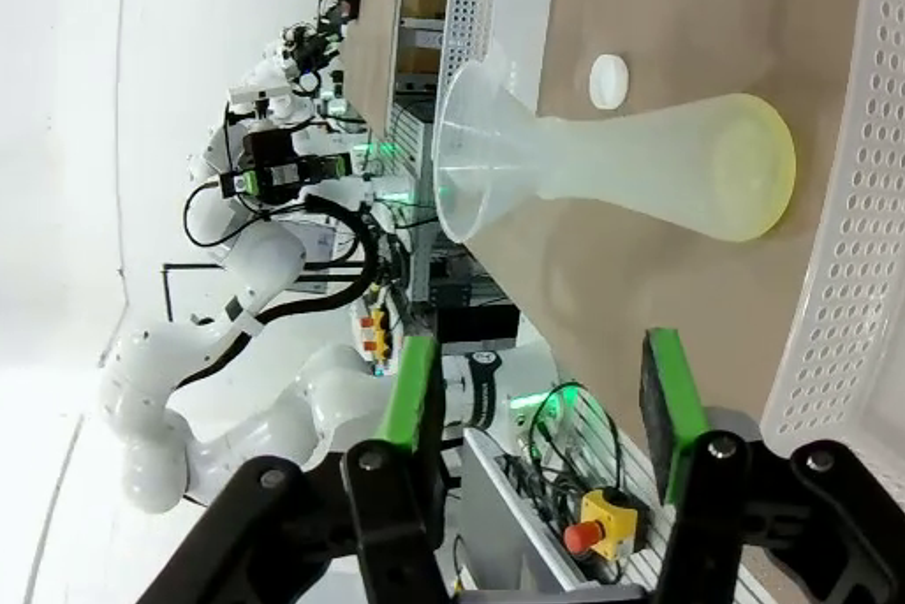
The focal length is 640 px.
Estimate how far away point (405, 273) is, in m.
2.10
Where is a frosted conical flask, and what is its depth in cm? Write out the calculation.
Position in the image: (708, 168)
Endpoints: (434, 151), (793, 151)
Apparent span = 793 − 434 = 359 px
Actual span ≈ 23.1 cm
Depth = focal length × actual span / apparent span = 640 × 23.1 / 359 = 41.2 cm
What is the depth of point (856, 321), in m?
0.31
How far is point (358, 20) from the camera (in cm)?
242.0
